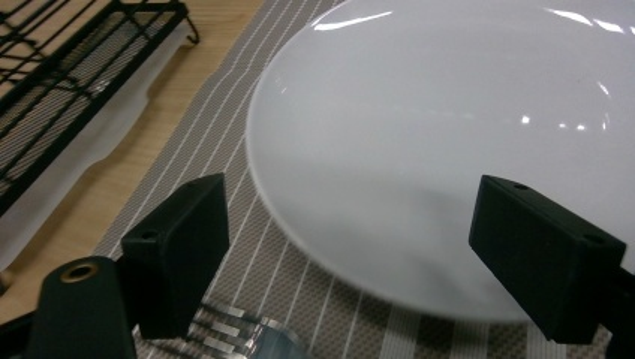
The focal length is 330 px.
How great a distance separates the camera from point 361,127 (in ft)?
0.567

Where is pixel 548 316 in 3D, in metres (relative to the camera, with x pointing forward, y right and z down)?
(0.069, 0.050, 0.029)

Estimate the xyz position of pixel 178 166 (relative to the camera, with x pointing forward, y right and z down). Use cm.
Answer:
(19.0, -8.1, -0.7)

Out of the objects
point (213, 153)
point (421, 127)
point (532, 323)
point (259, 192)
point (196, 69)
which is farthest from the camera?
point (196, 69)

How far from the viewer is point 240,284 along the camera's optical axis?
144 mm

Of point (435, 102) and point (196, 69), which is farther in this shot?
point (196, 69)

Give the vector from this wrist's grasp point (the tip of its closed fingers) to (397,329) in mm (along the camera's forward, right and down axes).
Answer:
(9, 21, 50)

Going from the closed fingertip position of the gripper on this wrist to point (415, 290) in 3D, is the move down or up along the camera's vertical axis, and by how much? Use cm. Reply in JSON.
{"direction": "down", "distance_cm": 3.2}

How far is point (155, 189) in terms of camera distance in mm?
186

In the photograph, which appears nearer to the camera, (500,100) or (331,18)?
(500,100)

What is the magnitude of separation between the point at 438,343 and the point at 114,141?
0.664ft

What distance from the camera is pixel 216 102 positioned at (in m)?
0.214

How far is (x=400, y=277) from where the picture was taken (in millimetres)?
117

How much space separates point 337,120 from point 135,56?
13.8cm

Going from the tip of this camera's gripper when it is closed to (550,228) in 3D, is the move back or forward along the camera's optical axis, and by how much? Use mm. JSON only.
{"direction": "back", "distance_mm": 44}

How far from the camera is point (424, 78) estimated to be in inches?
7.16

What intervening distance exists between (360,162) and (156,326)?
116 mm

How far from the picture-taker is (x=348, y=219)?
0.473ft

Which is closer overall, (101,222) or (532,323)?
(532,323)

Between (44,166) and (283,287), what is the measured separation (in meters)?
0.144

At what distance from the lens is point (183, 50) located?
0.842ft

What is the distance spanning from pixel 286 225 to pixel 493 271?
0.248 ft

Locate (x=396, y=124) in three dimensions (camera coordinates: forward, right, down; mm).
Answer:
(170, 41, -28)

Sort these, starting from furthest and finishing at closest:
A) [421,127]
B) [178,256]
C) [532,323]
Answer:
[421,127] > [532,323] > [178,256]

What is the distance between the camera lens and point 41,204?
0.176 metres

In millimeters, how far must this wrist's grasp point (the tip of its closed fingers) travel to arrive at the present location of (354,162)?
53
